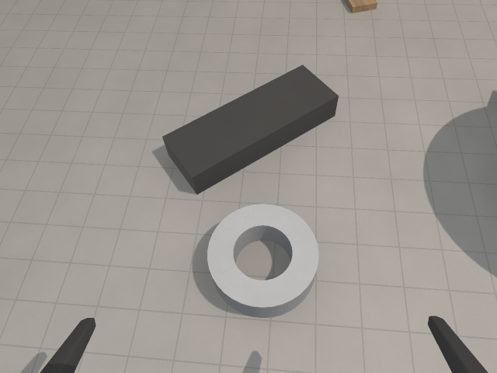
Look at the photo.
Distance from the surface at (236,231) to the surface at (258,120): 0.082 metres
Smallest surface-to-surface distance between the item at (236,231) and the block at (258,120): 0.034 metres
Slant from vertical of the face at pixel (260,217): 90 degrees
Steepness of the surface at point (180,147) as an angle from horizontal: 0 degrees
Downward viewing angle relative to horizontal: 57 degrees
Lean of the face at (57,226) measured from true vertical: 90 degrees
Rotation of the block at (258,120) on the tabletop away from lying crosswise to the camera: 34 degrees
